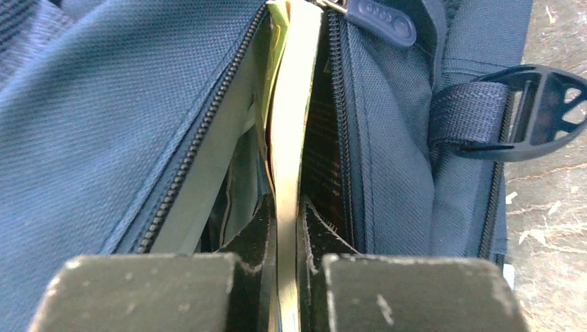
Out of the spot at pixel <287, 250> and the spot at pixel <523, 279>, the one further from the camera is the spot at pixel <523, 279>.
The spot at pixel <513, 234> appears at a camera distance of 17.4 centimetres.
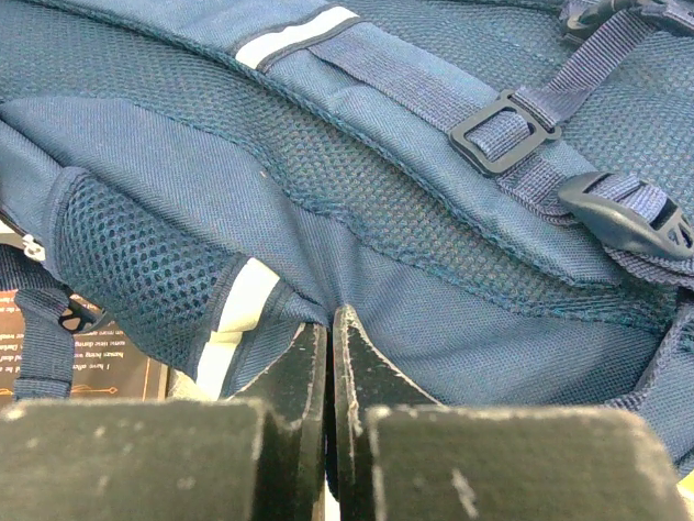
Out of the spot at pixel <601, 300> and the spot at pixel <676, 98>, the one further from the camera is the spot at pixel <676, 98>.
The spot at pixel <250, 356> appears at a camera distance of 13.9 centimetres.
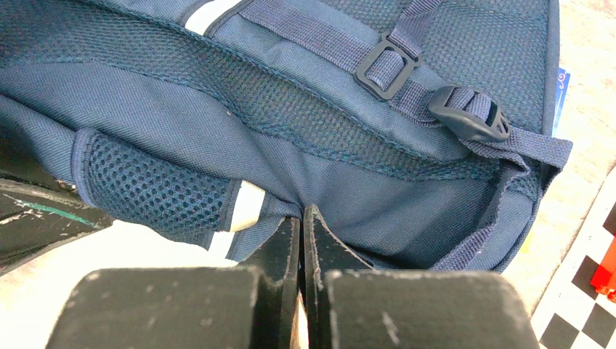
Out of the spot at pixel <250, 134> and the spot at pixel <407, 19>, the one further from the camera is the spot at pixel <407, 19>.
The spot at pixel <344, 51> appears at a camera distance of 17.3 centimetres.
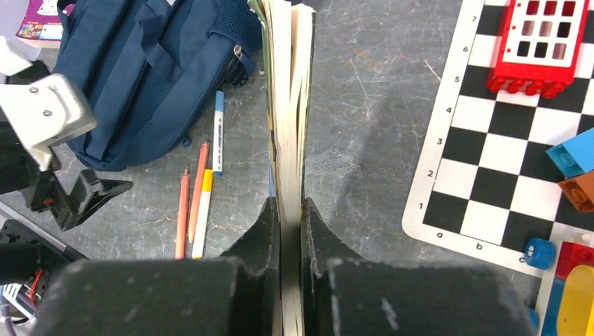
Out of the spot at pixel <354, 199> and the spot at pixel <29, 153>, the one further from the camera is the spot at pixel <354, 199>.
The spot at pixel <157, 220> appears at a camera distance of 43.4 centimetres.
